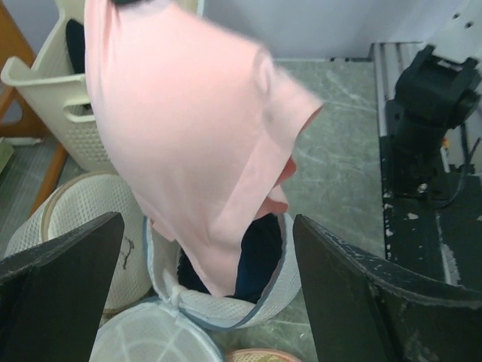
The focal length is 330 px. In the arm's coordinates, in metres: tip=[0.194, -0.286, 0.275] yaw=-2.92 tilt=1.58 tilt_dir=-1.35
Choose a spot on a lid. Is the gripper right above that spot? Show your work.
Lid: pixel (149, 333)
Where the gripper would land: (225, 271)
Error right in the picture ≈ -0.100 m
Error up in the picture ≈ 0.007 m (as if seen from straight overhead; perspective puts the point's pixel below the landing spot)
Picture right, in the arm's axes = (cos(yaw), sin(yaw)) = (cos(-2.92), sin(-2.92)) = (-0.976, -0.220)
Picture up, in the arm's axes = (-sin(yaw), cos(yaw)) = (0.220, -0.976)
Move = error right · picture right + error up · picture up = -0.100 · (-0.976, -0.220) + 0.007 · (0.220, -0.976) = (0.099, 0.015) m
Target = tip + move = (0.194, -0.286) + (0.099, 0.015) = (0.293, -0.271) m
Distance to move = √(0.099² + 0.015²) = 0.100 m
Lined up (within 0.02 m)? 0.100 ≥ 0.02, so no
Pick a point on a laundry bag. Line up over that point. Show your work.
Laundry bag: pixel (96, 194)
Where the gripper would land: (225, 271)
Error right in the picture ≈ -0.160 m
Error up in the picture ≈ 0.140 m
Picture right, in the arm's axes = (cos(yaw), sin(yaw)) = (cos(-2.92), sin(-2.92)) = (-0.976, -0.220)
Picture up, in the arm's axes = (-sin(yaw), cos(yaw)) = (0.220, -0.976)
Move = error right · picture right + error up · picture up = -0.160 · (-0.976, -0.220) + 0.140 · (0.220, -0.976) = (0.187, -0.101) m
Target = tip + move = (0.194, -0.286) + (0.187, -0.101) = (0.381, -0.387) m
Distance to move = √(0.187² + (-0.101)²) = 0.213 m
Already lined up (within 0.02 m)? 0.213 ≥ 0.02, so no
